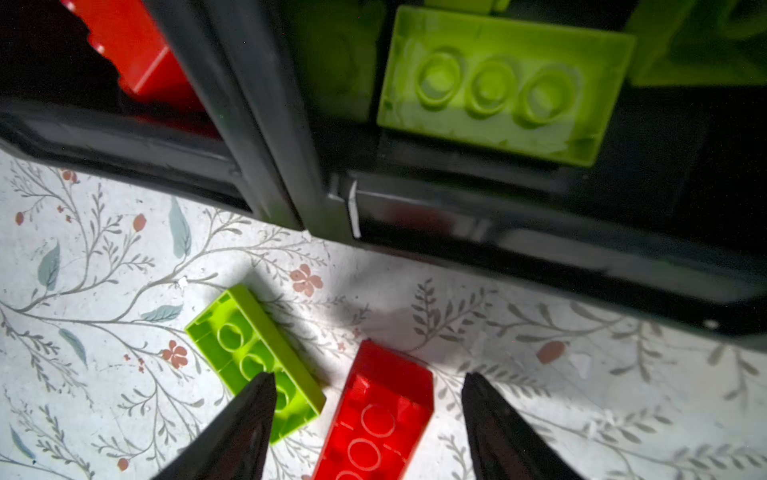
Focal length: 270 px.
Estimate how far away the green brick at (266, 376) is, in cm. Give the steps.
Physical span ≈ 6.4 cm
Opposite edges: (212, 303), (303, 425)
Apparent span = √((303 − 212)² + (425 − 303)²) = 152 px
Depth = focal length × physical span / apparent span = 270 × 6.4 / 152 = 11.4 cm
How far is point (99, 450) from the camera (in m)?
0.165
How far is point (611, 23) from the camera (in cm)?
8.3
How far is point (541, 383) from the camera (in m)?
0.106
